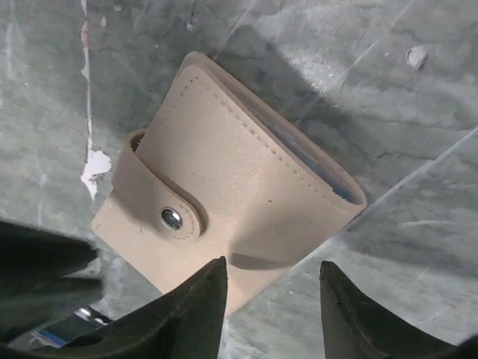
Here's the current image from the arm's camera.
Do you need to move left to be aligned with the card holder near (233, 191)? yes
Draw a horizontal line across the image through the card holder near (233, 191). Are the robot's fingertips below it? yes
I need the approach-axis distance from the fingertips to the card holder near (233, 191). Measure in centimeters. ~1.1 cm
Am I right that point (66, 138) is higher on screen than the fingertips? yes
